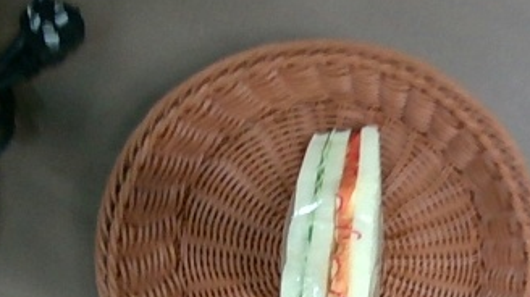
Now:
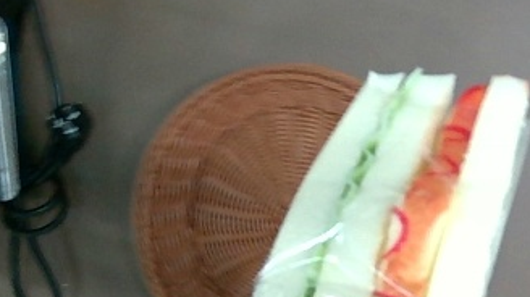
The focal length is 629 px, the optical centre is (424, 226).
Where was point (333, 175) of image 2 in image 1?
moved
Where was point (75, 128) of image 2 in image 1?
[56, 37]
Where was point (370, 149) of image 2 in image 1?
moved
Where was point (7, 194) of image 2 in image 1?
out of view
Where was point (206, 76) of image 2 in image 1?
[263, 28]
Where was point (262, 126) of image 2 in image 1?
[320, 118]
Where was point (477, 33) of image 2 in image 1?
out of view
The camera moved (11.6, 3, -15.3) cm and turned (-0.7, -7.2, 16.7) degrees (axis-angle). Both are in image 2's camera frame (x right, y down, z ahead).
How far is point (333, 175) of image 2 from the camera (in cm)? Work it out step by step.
In image 1: it moved, so can't triangulate
Depth by eye ≈ 16.0 cm
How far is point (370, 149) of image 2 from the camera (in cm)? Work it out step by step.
In image 1: it moved, so can't triangulate
Depth by eye ≈ 16.7 cm
